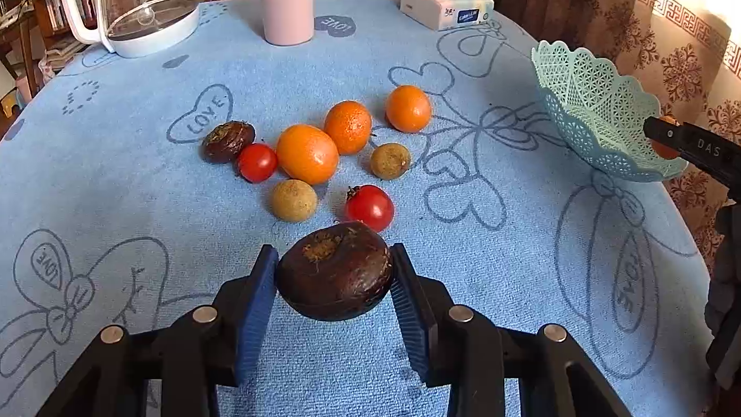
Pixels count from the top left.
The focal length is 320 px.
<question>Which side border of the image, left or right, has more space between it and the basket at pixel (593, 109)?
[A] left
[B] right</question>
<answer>[A] left</answer>
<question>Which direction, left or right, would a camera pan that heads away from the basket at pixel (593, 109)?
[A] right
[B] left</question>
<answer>[B] left</answer>
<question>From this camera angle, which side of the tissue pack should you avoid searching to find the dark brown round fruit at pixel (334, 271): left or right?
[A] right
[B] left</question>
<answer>[A] right</answer>
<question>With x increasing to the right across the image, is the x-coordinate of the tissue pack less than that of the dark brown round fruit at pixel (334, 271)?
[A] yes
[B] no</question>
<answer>[B] no</answer>
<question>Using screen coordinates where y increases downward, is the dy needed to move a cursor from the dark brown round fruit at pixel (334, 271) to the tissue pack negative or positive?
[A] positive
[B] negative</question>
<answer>[B] negative</answer>
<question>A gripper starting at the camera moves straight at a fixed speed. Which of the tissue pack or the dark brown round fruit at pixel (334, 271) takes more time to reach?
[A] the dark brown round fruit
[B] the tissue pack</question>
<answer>[B] the tissue pack</answer>
